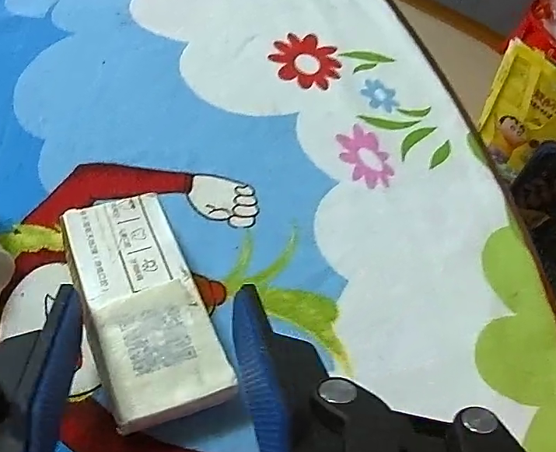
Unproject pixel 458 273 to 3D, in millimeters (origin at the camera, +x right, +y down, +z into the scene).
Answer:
(67, 18, 167)

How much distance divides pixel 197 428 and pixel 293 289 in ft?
0.174

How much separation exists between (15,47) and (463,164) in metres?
0.218

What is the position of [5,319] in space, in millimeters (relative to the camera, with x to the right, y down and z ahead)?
(-81, 31, 128)

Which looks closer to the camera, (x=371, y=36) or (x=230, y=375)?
(x=230, y=375)

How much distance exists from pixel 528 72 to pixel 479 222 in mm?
914

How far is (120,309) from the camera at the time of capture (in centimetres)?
12.0

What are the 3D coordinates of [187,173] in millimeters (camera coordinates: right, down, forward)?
(-33, -19, 172)

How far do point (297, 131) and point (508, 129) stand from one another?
98.5 centimetres

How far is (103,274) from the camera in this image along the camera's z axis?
12.5 cm

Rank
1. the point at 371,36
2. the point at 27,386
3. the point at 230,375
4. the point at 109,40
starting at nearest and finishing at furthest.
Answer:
the point at 27,386, the point at 230,375, the point at 109,40, the point at 371,36

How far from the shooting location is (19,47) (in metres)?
0.199

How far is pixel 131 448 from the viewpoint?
0.381ft

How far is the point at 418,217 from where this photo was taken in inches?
7.02

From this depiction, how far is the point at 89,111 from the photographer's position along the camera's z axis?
0.182 meters

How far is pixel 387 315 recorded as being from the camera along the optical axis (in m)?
0.154

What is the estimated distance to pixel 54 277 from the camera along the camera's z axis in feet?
0.457

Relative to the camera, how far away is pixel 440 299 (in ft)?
0.526

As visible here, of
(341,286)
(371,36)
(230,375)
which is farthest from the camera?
(371,36)

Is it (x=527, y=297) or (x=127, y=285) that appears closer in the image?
(x=127, y=285)

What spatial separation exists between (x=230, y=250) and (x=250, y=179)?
3.1cm

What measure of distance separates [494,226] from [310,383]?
0.127 m

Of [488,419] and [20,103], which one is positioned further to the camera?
[20,103]
